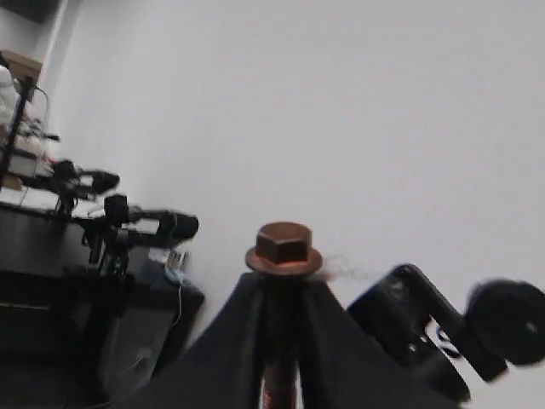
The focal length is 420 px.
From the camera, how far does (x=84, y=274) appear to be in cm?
137.8

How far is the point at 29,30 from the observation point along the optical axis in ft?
11.38

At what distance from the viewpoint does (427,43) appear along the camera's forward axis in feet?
2.80

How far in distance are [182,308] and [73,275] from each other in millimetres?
361

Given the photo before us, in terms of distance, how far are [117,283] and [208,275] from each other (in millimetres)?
303

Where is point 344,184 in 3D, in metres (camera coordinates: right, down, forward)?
(0.164, -0.004, 0.965)

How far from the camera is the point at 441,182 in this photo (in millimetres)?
776

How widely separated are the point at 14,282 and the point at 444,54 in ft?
4.24

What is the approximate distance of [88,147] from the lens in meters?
2.44

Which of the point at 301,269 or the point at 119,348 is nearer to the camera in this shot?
the point at 301,269

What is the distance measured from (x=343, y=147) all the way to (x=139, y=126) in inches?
49.33

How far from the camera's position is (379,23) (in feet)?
3.15

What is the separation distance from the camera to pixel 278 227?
11.0 centimetres

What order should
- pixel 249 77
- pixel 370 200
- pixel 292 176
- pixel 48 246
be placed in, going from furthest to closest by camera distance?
pixel 48 246, pixel 249 77, pixel 292 176, pixel 370 200

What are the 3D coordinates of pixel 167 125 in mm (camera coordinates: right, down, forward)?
(-435, -249, 1729)

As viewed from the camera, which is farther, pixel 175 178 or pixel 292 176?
pixel 175 178

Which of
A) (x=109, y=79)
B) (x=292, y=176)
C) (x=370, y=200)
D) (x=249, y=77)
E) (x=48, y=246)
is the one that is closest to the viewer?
(x=370, y=200)

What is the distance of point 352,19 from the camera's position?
3.375ft

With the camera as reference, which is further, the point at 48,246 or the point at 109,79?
the point at 109,79

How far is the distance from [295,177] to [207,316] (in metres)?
0.55

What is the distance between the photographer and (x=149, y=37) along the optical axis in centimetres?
200.9

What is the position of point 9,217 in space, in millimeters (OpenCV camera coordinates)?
(-1105, 132, 1782)

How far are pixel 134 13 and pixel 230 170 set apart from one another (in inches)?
54.22
